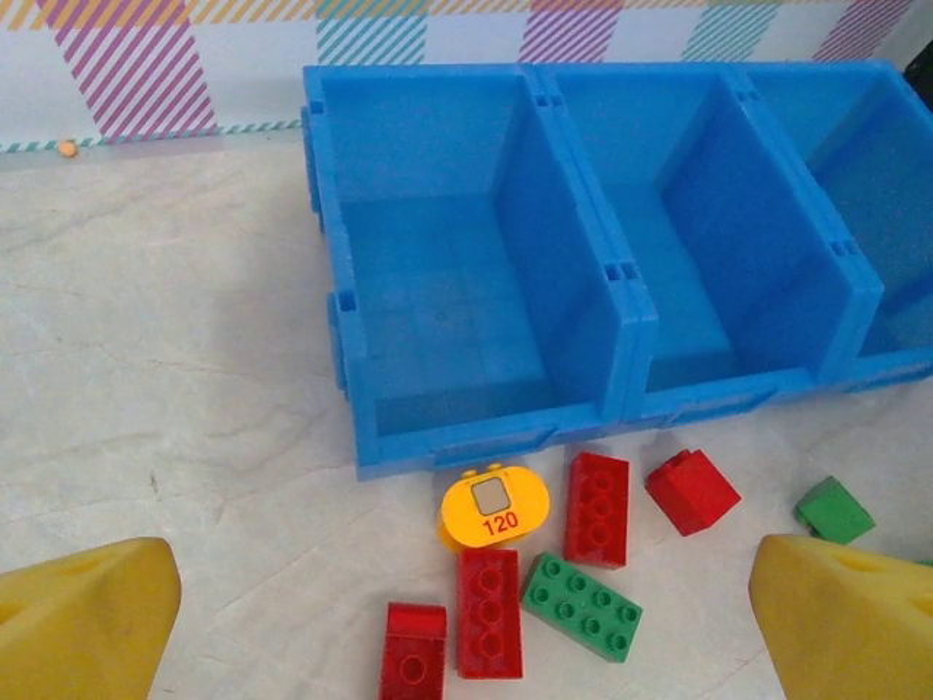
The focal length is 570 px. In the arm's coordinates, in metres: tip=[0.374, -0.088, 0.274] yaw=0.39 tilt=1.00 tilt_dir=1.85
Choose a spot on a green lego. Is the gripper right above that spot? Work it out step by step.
Green lego: at (572, 601)
Spot straight below the gripper: (388, 650)
Gap right in the picture ≈ 0.101 m
Gap up in the picture ≈ 0.024 m
Picture right, in the arm's axes = (cos(yaw), sin(yaw)) = (cos(0.39), sin(0.39)) = (0.925, 0.380)
Picture up, in the arm's axes = (-sin(yaw), cos(yaw)) = (-0.380, 0.925)
Move = gap right × picture right + gap up × picture up = 0.101 × (0.925, 0.380) + 0.024 × (-0.380, 0.925) = (0.084, 0.061) m
New position = tip + move = (0.374, -0.088) + (0.084, 0.061) = (0.458, -0.027) m
Length of the move = √(0.084² + 0.061²) = 0.104 m
Lined up (within 0.02 m)? 0.104 ≥ 0.02, so no
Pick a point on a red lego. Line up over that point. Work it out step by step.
Red lego: at (688, 487)
Spot straight below the gripper: (388, 650)
Gap right in the picture ≈ 0.177 m
Gap up in the picture ≈ 0.087 m
Picture right, in the arm's axes = (cos(yaw), sin(yaw)) = (cos(0.39), sin(0.39)) = (0.925, 0.380)
Picture up, in the arm's axes = (-sin(yaw), cos(yaw)) = (-0.380, 0.925)
Move = gap right × picture right + gap up × picture up = 0.177 × (0.925, 0.380) + 0.087 × (-0.380, 0.925) = (0.131, 0.148) m
New position = tip + move = (0.374, -0.088) + (0.131, 0.148) = (0.505, 0.060) m
Length of the move = √(0.131² + 0.148²) = 0.198 m
Lined up before the move (within 0.02 m)? 0.198 ≥ 0.02, so no
